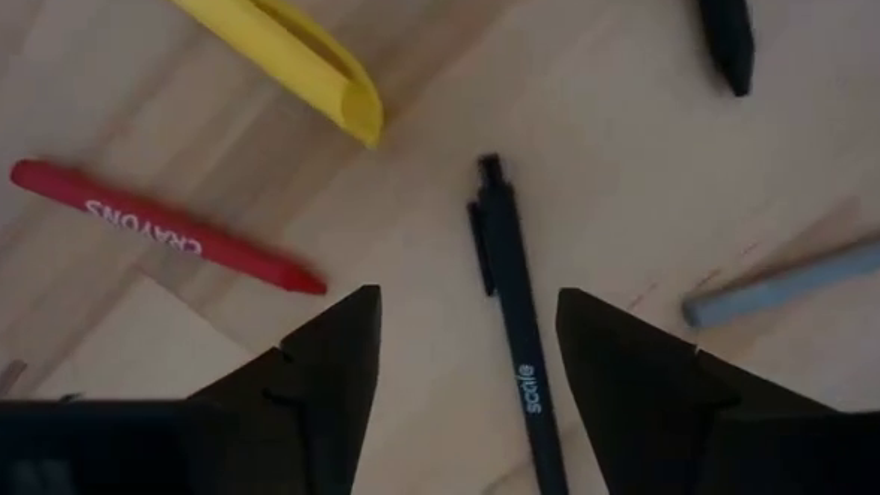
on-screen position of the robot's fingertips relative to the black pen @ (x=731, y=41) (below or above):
Below.
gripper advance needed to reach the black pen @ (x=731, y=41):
3.5 cm.
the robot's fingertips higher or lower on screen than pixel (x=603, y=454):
Higher.
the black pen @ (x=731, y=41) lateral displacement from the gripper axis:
6.6 cm right.
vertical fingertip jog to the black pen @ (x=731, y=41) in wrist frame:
5.9 cm up.
